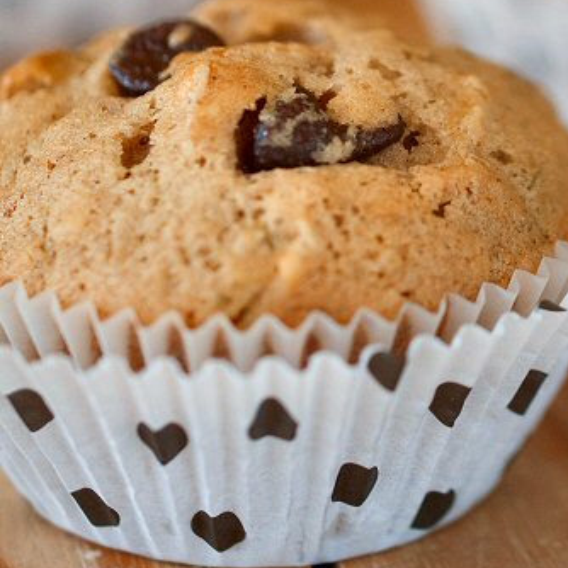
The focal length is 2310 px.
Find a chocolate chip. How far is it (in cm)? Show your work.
Position in the image: (306, 135)
Edge pixels: (237, 135), (402, 135)
Size in pixels = 402 − 237 = 165 px
Real size ≈ 1.7 cm
Depth = focal length × real size ÷ size in pixels = 2310 × 1.7 ÷ 165 = 23.8 cm
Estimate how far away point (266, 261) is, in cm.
23.1
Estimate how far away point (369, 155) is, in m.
0.238
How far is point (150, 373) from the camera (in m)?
0.229
